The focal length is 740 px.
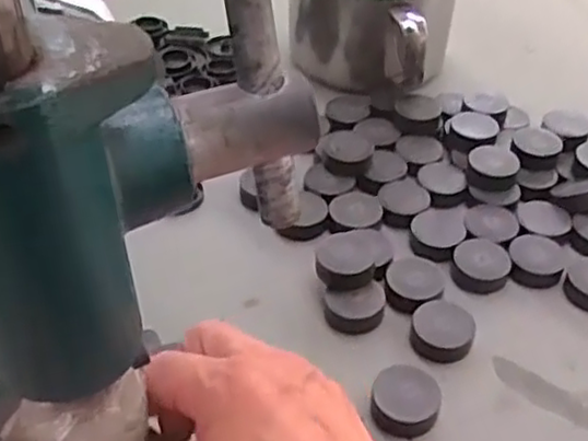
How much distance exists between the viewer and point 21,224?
0.184 metres

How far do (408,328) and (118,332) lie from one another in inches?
8.25

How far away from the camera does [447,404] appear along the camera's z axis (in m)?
0.363

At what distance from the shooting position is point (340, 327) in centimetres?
39.9

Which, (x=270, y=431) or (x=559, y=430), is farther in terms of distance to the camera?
(x=559, y=430)

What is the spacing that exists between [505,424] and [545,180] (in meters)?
0.189

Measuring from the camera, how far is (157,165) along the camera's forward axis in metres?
0.209

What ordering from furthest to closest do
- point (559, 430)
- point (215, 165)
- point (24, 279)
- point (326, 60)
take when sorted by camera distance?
point (326, 60), point (559, 430), point (215, 165), point (24, 279)

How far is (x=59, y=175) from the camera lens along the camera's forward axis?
0.582 feet

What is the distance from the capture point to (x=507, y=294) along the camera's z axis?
41.6 cm

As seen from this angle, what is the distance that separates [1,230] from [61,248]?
0.053ft

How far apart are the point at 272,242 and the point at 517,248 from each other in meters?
0.147

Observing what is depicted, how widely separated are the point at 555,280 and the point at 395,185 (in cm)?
11.8

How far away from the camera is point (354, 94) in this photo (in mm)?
563

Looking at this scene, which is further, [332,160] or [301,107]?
[332,160]

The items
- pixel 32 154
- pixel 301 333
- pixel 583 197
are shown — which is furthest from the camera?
pixel 583 197

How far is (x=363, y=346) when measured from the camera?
1.287ft

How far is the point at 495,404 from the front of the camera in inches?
14.37

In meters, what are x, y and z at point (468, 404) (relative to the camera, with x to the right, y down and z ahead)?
(0.087, 0.091, 0.364)

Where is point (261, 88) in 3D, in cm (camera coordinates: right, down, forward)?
(-1.0, -4.0, 22.5)

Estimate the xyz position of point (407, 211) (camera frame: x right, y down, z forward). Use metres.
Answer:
(0.071, -0.005, 0.459)

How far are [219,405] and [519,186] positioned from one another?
0.997 feet

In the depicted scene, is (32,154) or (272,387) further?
(272,387)
